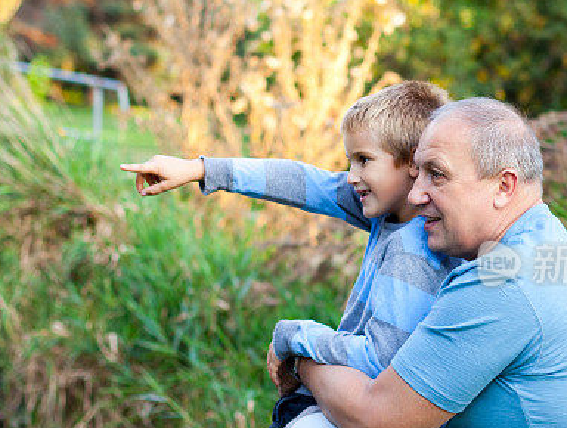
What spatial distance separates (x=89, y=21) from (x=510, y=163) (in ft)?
73.5

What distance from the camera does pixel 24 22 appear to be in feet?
71.7

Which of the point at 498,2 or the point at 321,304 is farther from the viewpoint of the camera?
the point at 498,2

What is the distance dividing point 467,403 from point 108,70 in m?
22.8

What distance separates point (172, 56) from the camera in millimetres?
6260

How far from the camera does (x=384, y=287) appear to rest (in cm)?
236

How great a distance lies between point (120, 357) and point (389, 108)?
8.47 feet

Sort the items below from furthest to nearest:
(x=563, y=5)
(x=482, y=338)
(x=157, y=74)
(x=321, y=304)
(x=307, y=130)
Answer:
(x=563, y=5)
(x=157, y=74)
(x=307, y=130)
(x=321, y=304)
(x=482, y=338)

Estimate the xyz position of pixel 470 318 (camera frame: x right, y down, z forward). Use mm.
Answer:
(342, 192, 2114)

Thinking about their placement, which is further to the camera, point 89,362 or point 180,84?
point 180,84

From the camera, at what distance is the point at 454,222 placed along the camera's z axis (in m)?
2.28

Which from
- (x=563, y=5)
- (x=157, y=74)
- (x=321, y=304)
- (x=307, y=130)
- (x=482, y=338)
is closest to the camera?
(x=482, y=338)

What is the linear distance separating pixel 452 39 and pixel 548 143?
429 centimetres

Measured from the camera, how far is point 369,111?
254 centimetres

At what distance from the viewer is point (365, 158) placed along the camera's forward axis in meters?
2.56

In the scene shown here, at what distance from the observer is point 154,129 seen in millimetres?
6084

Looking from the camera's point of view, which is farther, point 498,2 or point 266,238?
point 498,2

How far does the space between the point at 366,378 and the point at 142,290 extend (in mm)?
2726

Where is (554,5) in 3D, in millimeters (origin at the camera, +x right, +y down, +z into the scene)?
(2226, -1717, 9643)

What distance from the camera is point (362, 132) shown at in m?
2.54

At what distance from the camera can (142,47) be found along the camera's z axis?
70.0 feet

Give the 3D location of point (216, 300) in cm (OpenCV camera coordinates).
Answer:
(-27, 35, 463)

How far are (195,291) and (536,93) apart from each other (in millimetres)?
5799
